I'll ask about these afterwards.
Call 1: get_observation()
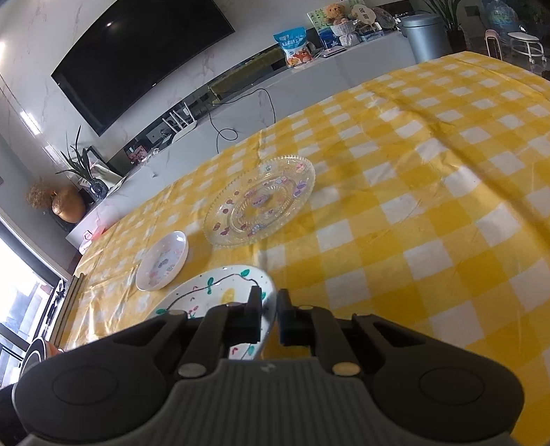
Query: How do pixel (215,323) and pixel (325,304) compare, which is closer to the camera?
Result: Pixel (215,323).
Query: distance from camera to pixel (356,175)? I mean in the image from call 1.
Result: 0.263 m.
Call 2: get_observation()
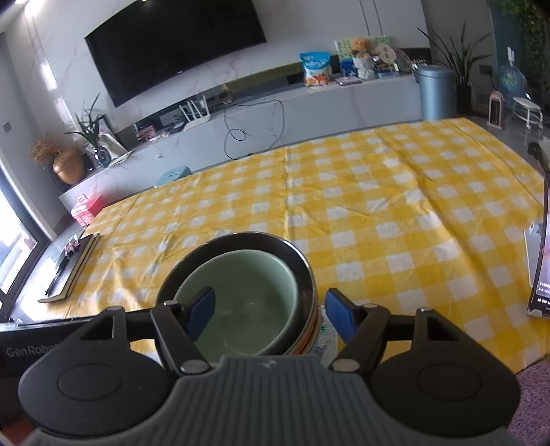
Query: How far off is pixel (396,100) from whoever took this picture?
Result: 1.347 m.
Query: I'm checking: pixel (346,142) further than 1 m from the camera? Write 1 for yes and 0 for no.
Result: 0
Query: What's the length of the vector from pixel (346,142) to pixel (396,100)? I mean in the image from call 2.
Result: 1.203 m.
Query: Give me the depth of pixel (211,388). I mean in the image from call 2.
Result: 0.047 m.
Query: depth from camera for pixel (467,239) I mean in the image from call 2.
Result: 0.263 m.
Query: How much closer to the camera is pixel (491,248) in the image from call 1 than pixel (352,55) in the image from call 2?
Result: 1.201 m.
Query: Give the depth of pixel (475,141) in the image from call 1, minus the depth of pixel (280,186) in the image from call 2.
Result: -0.275 m.
